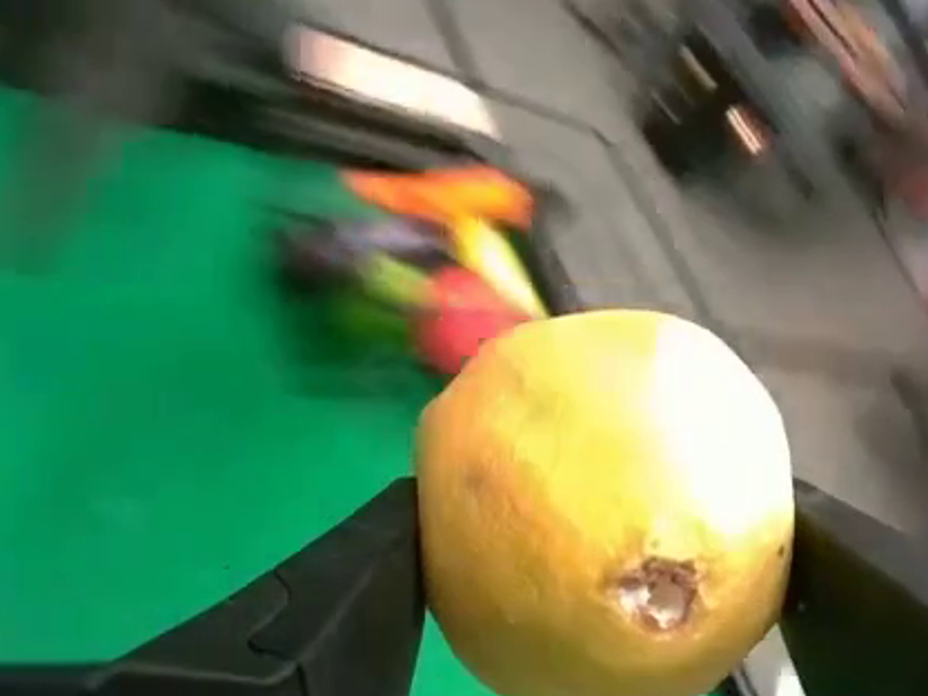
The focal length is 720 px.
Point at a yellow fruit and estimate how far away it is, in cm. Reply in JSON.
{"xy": [606, 459], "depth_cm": 8.3}
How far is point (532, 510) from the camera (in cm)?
8.3
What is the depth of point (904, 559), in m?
0.078
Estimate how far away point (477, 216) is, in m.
0.543
